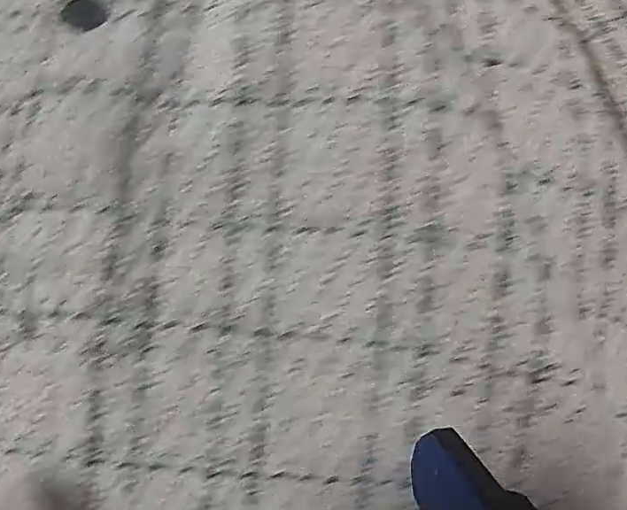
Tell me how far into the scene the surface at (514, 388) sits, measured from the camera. around 0.160 metres
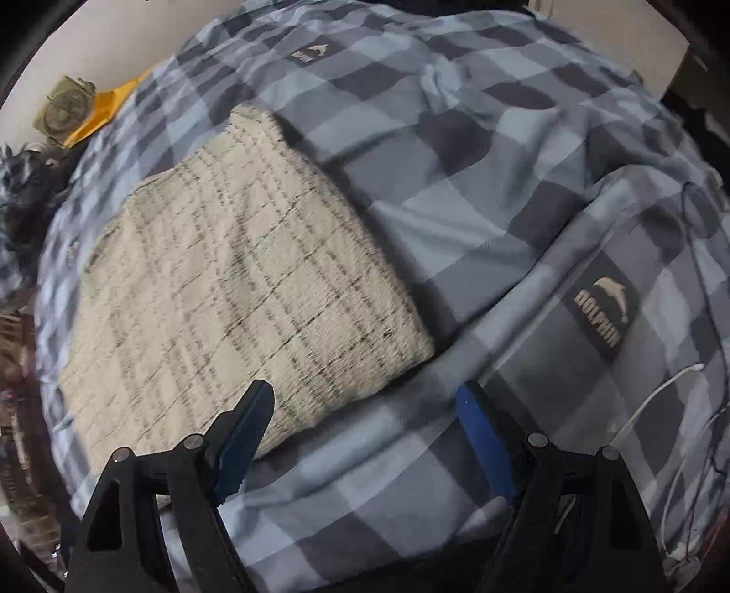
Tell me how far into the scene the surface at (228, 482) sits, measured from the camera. around 0.065 metres
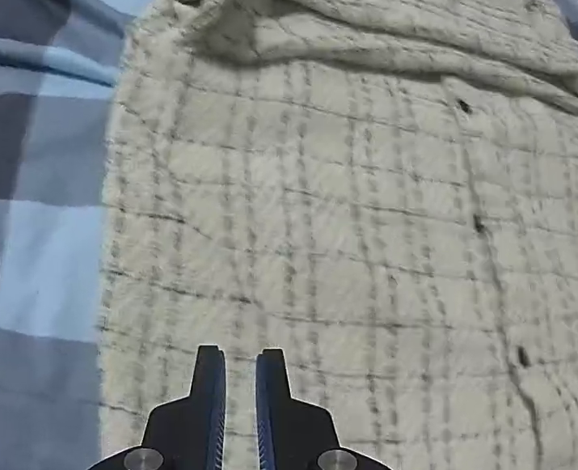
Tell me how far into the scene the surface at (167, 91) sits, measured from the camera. around 0.293 metres
